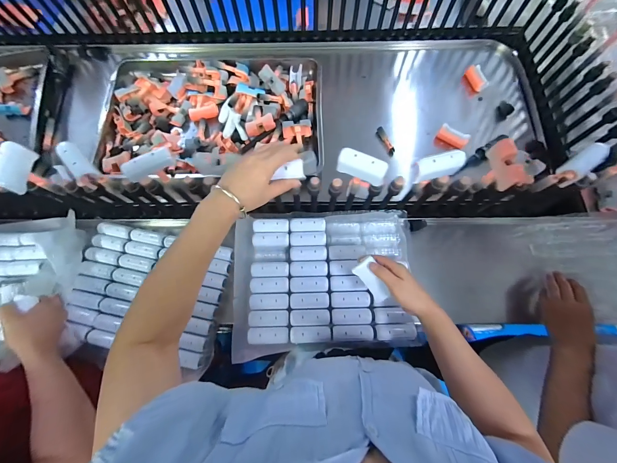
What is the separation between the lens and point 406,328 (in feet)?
1.674

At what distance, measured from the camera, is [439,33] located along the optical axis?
83.9cm

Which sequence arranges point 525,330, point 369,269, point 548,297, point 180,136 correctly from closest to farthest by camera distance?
point 369,269 < point 548,297 < point 180,136 < point 525,330

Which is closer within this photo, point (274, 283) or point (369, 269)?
point (369, 269)

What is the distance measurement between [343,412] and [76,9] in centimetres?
117.3

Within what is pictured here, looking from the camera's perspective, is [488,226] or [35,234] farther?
[488,226]

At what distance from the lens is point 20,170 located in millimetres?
436

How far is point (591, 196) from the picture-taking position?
655mm

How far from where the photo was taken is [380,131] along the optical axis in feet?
2.386

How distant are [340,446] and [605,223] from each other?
0.787 metres

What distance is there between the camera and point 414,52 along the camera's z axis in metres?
0.969

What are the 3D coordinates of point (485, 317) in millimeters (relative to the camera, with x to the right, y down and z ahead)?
(402, 196, 613)

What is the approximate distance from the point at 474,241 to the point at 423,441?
21.05 inches

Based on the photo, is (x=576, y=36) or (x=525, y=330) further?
(x=525, y=330)

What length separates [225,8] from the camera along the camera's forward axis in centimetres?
76.5

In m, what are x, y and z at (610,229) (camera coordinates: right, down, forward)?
(0.683, -0.004, 0.609)

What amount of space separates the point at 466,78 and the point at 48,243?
3.708ft

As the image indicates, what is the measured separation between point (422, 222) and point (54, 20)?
1.184m

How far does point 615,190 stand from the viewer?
24.89 inches

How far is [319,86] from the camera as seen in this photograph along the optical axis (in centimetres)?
74.1

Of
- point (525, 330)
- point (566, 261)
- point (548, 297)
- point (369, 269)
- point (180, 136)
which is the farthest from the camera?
point (525, 330)

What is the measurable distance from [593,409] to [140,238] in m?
0.884

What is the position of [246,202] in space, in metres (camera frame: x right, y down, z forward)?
(-0.085, -0.039, 0.366)
